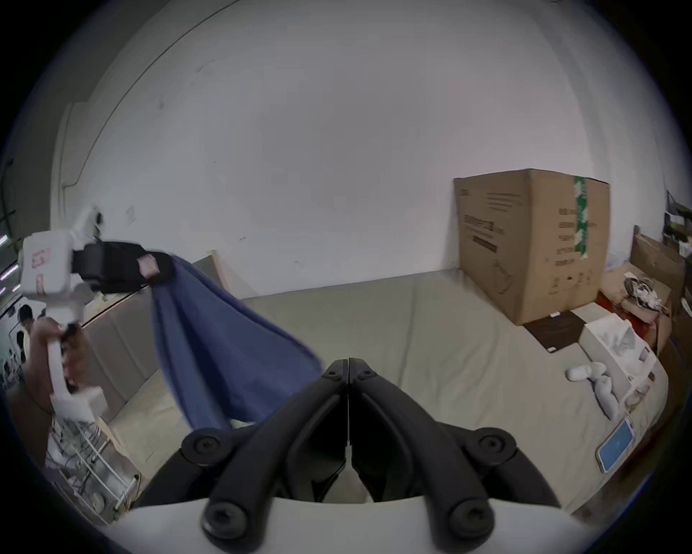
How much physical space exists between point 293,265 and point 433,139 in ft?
3.507

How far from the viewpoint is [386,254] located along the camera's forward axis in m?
1.110

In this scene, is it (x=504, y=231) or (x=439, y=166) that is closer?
(x=504, y=231)

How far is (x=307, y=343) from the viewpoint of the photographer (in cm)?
70.8

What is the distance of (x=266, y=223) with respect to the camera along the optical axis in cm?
112.2

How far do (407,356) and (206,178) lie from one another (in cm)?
149.3

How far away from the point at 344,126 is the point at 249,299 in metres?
1.190

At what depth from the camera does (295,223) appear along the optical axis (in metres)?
1.104

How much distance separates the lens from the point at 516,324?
0.527m

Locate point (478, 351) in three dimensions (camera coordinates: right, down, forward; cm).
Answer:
(38.2, 21.4, 48.5)

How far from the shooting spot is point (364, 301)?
0.935 m

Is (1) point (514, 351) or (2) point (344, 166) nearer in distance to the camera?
(1) point (514, 351)

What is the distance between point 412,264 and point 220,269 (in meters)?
1.257

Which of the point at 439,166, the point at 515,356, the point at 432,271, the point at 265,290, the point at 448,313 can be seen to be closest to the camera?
the point at 515,356

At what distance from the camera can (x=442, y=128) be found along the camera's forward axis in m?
0.810

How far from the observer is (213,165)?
1010mm

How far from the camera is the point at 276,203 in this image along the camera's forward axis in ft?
3.520

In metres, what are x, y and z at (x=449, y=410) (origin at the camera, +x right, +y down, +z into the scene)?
(0.230, 0.294, 0.355)

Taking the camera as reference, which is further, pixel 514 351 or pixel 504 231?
pixel 504 231

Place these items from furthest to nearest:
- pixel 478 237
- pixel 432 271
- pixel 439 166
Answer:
pixel 432 271, pixel 439 166, pixel 478 237

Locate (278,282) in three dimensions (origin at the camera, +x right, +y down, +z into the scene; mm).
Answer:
(-425, 35, 1253)

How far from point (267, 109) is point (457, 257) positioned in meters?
1.398

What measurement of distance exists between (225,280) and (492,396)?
5.057 ft
